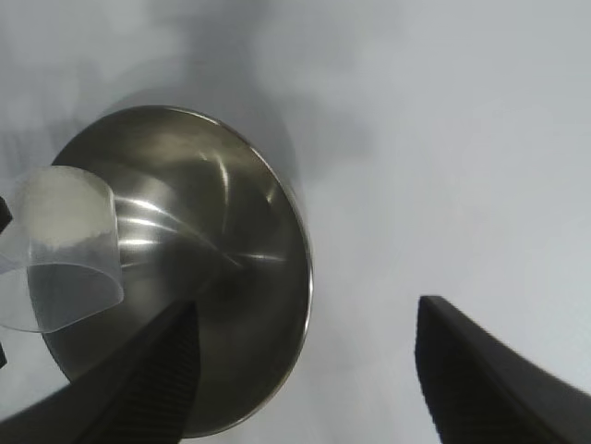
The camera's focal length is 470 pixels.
> How far away from the viewer does the point at column 228, row 122 sit?
About 39.0 cm.
> Would you say the point at column 365, row 46 sits under 50 cm away from the camera?
yep
> what depth is the point at column 540, row 217 at
Its depth is about 33.0 cm.
